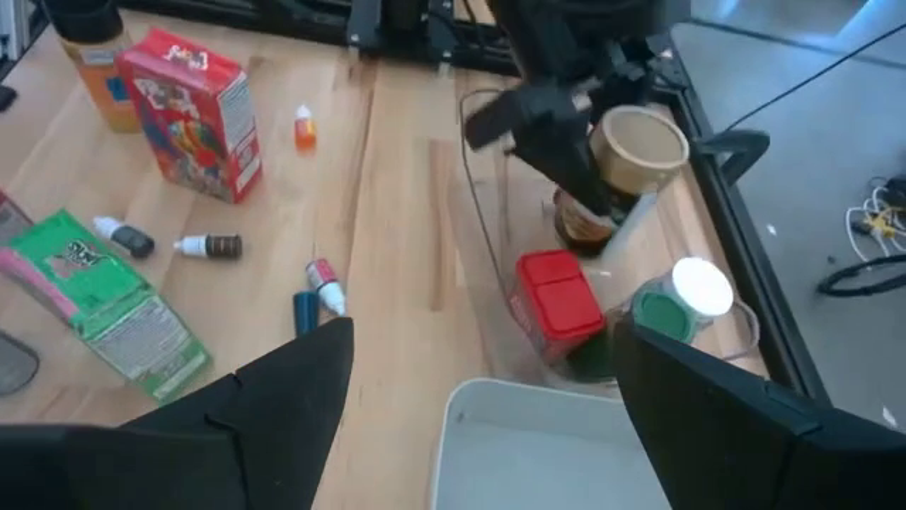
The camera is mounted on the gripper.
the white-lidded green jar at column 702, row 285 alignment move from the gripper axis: Right 6.4 inches, down 2.8 inches
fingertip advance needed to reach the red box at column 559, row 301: 7.4 inches
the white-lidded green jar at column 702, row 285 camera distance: 12.3 inches
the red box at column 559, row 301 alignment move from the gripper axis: Right 2.5 inches, down 3.3 inches
